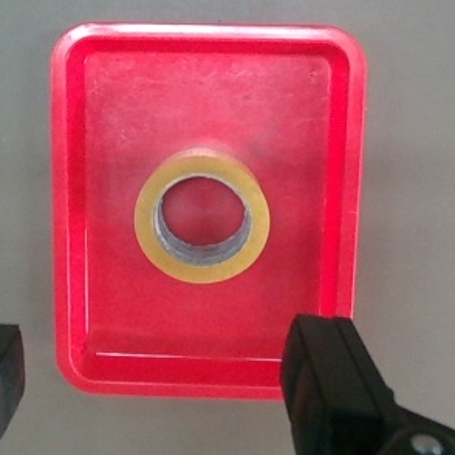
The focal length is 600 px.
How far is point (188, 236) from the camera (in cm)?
55.1
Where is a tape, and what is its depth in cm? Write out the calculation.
Position in the image: (194, 263)
Edges: (135, 215), (268, 215)
Apparent size = 268 - 135 = 133 px
Actual size ≈ 11.1 cm
Depth = focal length · actual size / apparent size = 600 · 11.1 / 133 = 50.1 cm
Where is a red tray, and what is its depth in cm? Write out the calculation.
Position in the image: (262, 101)
Edges: (202, 395), (209, 25)
Apparent size = √((209 - 202)² + (395 - 25)²) = 370 px
Actual size ≈ 33.0 cm
Depth = focal length · actual size / apparent size = 600 · 33.0 / 370 = 53.5 cm
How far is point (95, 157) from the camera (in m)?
0.54
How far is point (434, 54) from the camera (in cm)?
52.2
